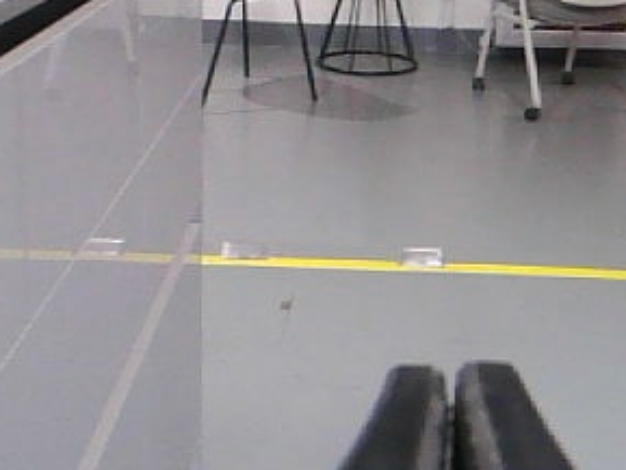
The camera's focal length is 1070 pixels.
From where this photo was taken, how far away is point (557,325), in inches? 93.8 in
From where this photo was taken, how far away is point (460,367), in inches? 84.7 in
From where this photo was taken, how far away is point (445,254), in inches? 108.7 in
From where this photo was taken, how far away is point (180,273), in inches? 56.3 in
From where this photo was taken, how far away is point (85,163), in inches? 36.0 in
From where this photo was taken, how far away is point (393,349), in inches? 89.2 in
